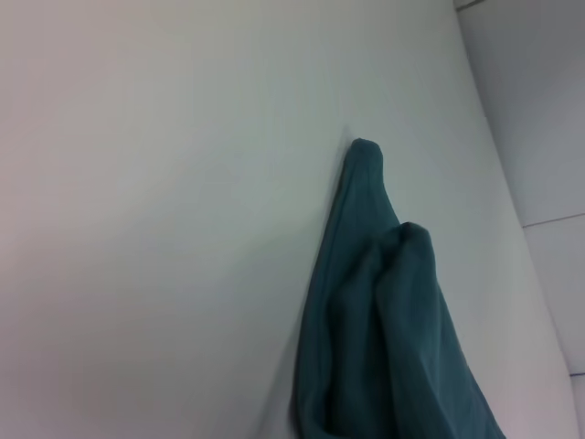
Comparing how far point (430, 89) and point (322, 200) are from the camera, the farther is point (430, 89).
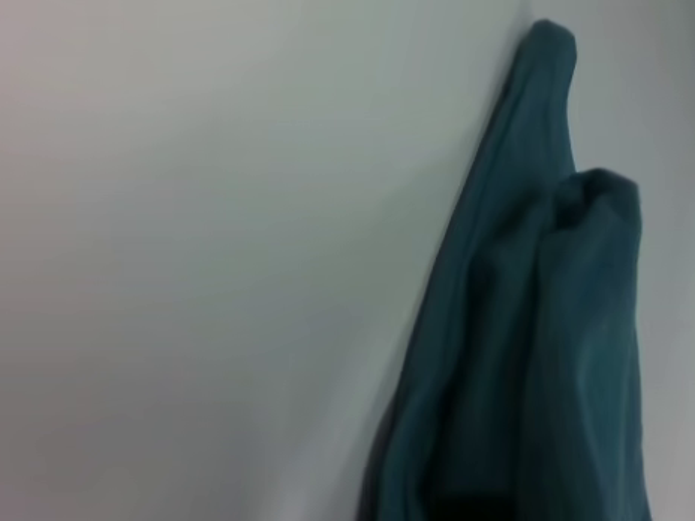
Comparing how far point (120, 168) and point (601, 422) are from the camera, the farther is point (601, 422).
